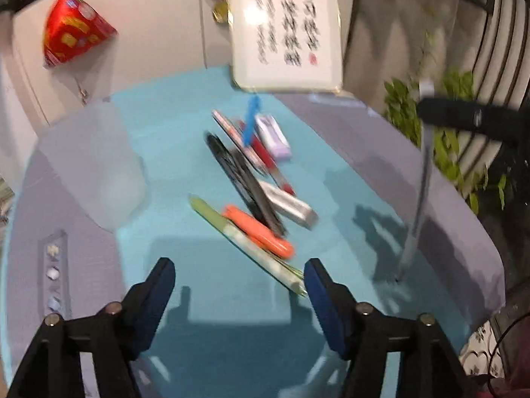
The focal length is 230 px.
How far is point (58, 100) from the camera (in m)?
0.456
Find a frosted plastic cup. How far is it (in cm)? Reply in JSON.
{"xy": [98, 164], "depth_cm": 14.1}
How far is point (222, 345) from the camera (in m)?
0.134
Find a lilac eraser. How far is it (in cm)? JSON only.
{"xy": [273, 135], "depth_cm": 24.6}
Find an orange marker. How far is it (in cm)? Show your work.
Location: (258, 232)
Opposite edges: (224, 210), (292, 257)
Apparent span = √((292 − 224)² + (257 − 210)²) = 83 px
Actual span ≈ 6.8 cm
Depth = focal length × actual span ÷ apparent span = 230 × 6.8 ÷ 83 = 18.8 cm
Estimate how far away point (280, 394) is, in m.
0.111
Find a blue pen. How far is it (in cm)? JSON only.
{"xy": [251, 126], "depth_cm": 25.4}
